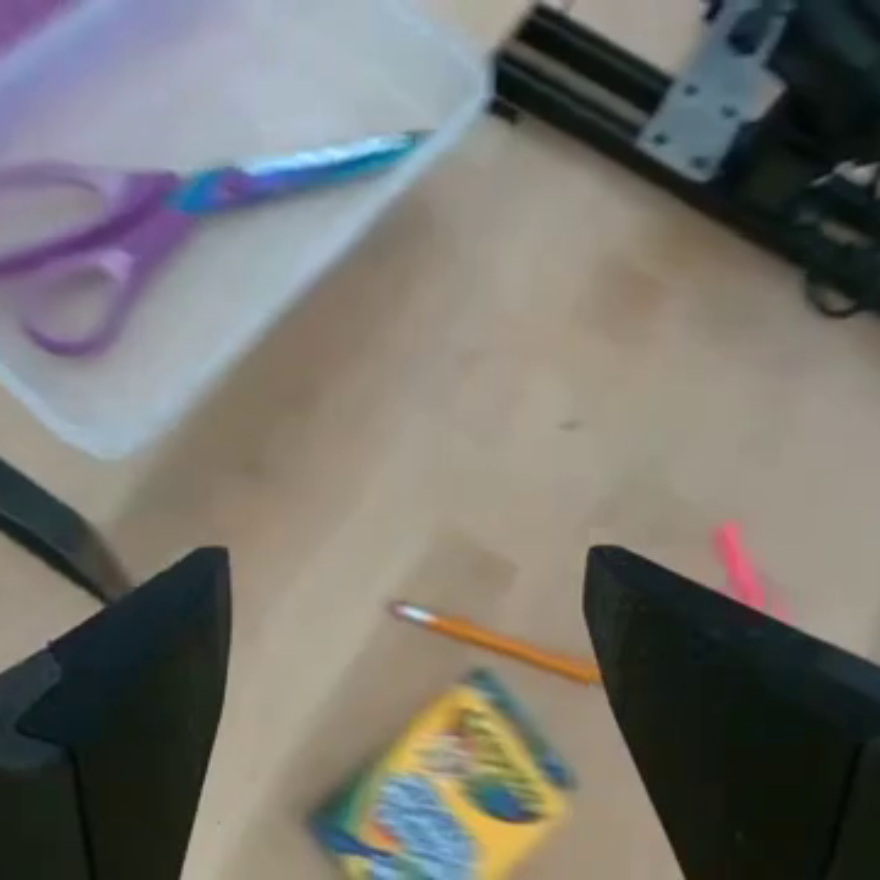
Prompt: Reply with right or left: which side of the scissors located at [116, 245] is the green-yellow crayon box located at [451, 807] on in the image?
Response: right

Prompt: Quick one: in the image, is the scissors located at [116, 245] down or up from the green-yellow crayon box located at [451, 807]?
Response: up

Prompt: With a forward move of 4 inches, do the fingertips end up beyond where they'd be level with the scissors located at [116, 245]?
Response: No.

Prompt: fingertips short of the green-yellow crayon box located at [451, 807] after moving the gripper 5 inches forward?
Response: Yes.

